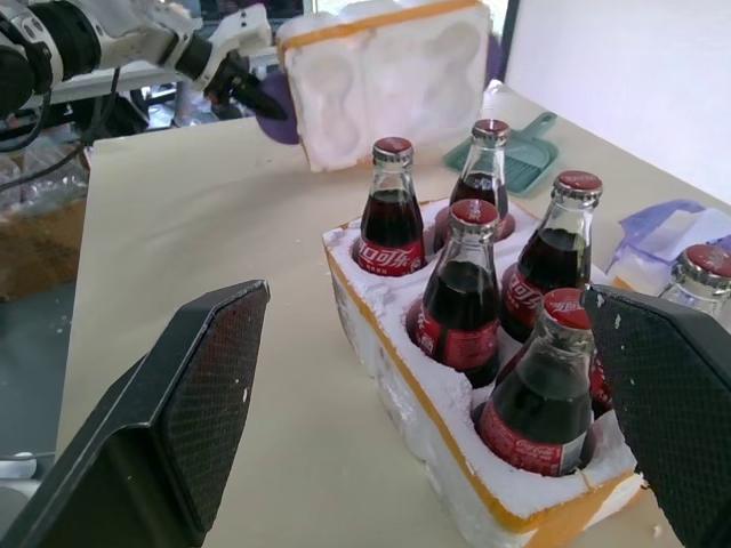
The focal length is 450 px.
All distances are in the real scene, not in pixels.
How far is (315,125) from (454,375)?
36.9 centimetres

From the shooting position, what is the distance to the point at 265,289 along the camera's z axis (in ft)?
0.33

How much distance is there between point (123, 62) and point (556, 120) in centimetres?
66.5

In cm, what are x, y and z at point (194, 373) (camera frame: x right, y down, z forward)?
(-2.4, 1.4, 6.5)

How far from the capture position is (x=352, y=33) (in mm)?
480

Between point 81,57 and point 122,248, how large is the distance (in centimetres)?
21.5

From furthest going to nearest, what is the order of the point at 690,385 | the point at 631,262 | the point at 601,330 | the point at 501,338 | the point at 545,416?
the point at 631,262, the point at 501,338, the point at 545,416, the point at 601,330, the point at 690,385

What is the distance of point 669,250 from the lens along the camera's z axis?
43.1 centimetres

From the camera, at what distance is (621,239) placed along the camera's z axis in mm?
528

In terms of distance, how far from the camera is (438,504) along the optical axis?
30.0cm

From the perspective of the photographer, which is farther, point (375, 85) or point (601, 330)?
point (375, 85)

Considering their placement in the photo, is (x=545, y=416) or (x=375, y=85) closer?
(x=545, y=416)

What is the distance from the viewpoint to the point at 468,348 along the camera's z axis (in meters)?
0.28

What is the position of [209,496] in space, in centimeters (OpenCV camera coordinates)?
(-2.4, 3.5, 6.9)

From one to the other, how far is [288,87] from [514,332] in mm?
376

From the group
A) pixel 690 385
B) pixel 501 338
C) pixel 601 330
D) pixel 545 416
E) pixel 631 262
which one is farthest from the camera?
pixel 631 262

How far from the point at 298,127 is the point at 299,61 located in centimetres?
8.1

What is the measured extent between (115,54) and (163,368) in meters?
0.46

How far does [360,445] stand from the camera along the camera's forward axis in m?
0.33

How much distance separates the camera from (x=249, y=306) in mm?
89

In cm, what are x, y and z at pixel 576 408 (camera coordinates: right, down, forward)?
(10.0, 6.3, 20.9)

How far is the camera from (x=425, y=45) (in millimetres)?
513
